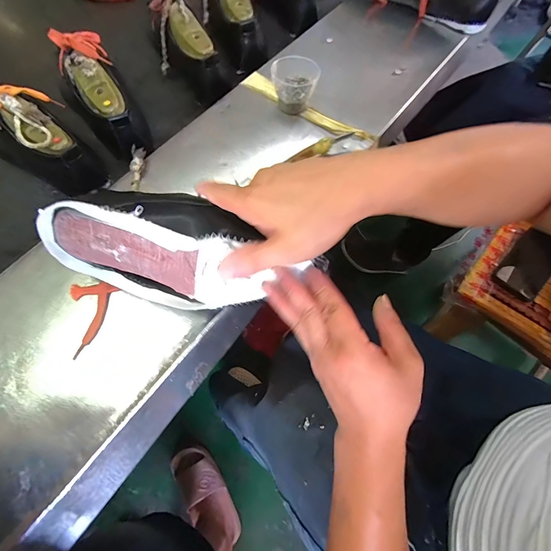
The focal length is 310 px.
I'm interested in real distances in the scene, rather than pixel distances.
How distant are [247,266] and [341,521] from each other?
219 mm

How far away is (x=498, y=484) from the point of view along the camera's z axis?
1.033 ft

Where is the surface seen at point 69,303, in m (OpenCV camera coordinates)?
(-0.218, 0.030, 0.332)

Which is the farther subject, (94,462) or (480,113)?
(480,113)

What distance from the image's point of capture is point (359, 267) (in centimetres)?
99.9

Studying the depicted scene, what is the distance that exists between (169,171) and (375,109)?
0.331 m

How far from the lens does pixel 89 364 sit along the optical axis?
31.0cm

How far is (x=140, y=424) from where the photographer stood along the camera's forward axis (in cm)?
29.7

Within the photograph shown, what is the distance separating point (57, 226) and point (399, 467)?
36.8 cm

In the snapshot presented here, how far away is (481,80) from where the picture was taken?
0.660 m

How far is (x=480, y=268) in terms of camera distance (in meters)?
0.614

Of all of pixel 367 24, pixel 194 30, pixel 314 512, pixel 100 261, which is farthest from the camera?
pixel 367 24

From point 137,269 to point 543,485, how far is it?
0.424 m

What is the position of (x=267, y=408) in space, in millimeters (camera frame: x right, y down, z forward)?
(-12, 192, 453)

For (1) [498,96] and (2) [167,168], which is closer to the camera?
(2) [167,168]

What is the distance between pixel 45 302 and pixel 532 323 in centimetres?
73.9

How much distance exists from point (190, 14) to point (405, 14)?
1.197ft

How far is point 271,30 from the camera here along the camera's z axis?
1.920ft

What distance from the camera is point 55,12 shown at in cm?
63.6

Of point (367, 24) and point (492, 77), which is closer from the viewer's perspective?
point (367, 24)

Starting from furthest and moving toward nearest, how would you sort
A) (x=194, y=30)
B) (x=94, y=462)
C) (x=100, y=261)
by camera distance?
(x=194, y=30), (x=100, y=261), (x=94, y=462)

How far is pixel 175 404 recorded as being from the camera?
32.6cm

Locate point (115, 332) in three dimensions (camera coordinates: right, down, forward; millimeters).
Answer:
(-166, 59, 325)
